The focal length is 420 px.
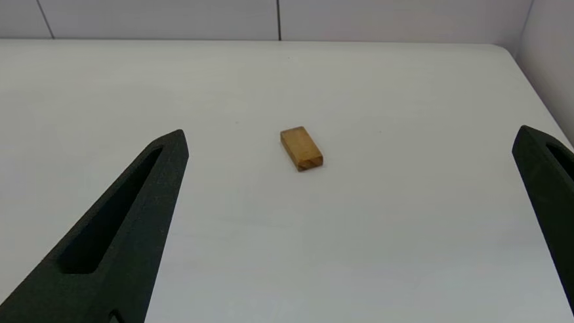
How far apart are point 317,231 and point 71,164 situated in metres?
0.288

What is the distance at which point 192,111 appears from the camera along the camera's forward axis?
0.553m

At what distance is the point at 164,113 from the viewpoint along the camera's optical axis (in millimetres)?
552

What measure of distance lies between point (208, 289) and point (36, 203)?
8.47 inches

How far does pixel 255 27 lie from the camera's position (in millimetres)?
679

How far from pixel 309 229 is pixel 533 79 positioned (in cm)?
44.9

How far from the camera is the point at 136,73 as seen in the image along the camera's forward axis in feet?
2.085

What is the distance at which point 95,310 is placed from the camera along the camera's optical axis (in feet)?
0.242

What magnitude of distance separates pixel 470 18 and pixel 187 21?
0.443m

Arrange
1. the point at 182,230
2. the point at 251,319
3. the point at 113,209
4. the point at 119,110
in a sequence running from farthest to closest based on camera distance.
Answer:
the point at 119,110
the point at 182,230
the point at 251,319
the point at 113,209

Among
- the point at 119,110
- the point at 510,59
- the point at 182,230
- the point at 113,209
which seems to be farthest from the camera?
the point at 510,59

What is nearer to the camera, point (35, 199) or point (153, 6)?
point (35, 199)

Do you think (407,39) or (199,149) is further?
(407,39)

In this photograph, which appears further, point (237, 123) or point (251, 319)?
point (237, 123)

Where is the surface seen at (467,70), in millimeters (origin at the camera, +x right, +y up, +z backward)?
(266, 134, -608)

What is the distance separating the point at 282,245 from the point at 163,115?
262 millimetres

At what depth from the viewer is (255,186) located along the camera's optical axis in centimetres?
44.1

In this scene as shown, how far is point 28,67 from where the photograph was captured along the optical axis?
2.172 ft

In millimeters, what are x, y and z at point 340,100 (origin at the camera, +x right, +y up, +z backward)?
(71, 80, -558)

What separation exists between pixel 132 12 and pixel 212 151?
0.336 m

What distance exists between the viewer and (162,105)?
1.858ft

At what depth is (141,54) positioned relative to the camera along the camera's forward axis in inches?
26.95

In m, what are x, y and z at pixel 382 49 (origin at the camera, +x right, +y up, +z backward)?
(0.154, 0.179, -0.669)
